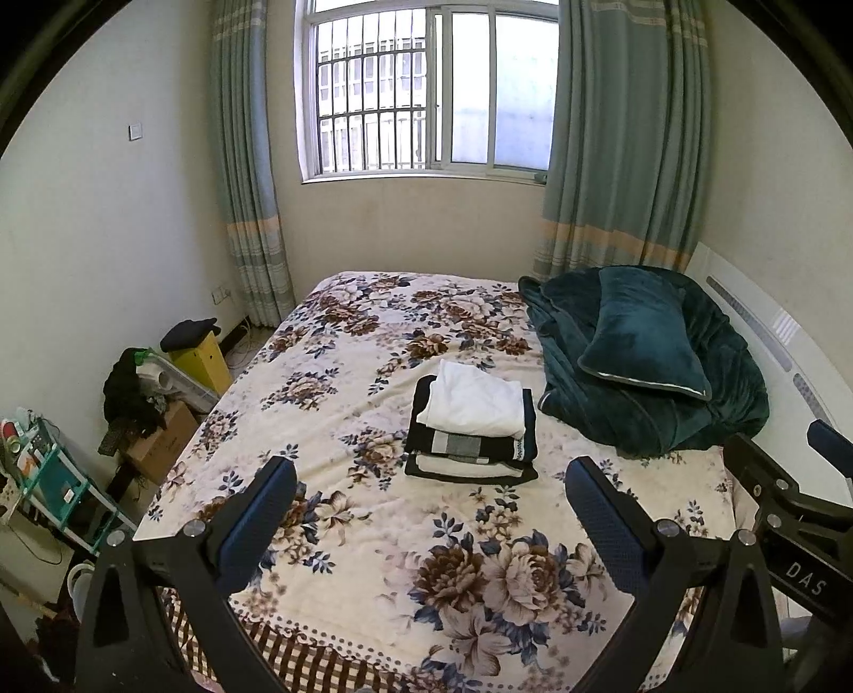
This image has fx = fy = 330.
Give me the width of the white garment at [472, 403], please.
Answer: 21.9 centimeters
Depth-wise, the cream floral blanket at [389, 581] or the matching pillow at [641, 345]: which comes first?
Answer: The cream floral blanket
